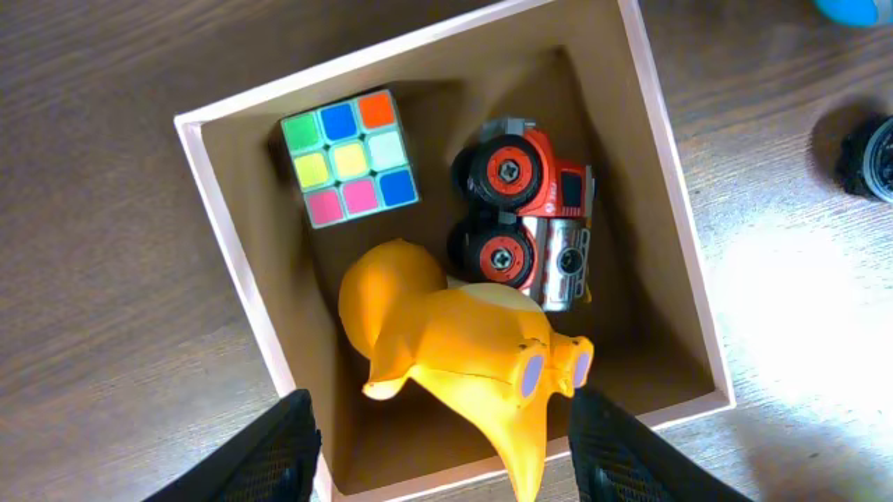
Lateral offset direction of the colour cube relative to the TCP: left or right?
left
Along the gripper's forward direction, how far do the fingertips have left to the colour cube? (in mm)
about 154 mm
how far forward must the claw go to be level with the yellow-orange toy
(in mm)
about 94 mm
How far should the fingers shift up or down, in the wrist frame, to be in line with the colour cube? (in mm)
21 mm up
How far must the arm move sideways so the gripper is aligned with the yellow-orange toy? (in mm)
9 mm right
